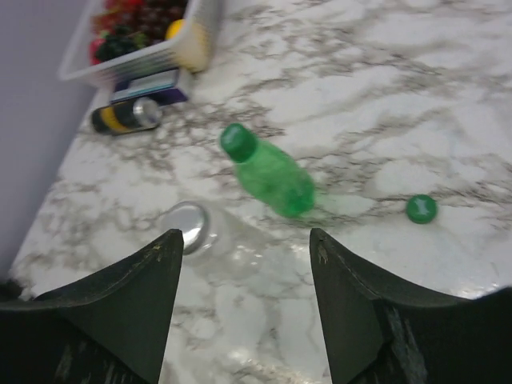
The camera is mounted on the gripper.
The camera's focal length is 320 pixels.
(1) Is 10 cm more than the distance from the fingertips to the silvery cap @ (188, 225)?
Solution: no
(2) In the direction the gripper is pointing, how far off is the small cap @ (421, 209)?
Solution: The along-axis distance from the fingertips to the small cap @ (421, 209) works out to 11.2 cm.
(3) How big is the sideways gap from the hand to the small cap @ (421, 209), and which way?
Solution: Centering the tool tip on the small cap @ (421, 209) calls for a sideways translation of 17.4 cm to the right.
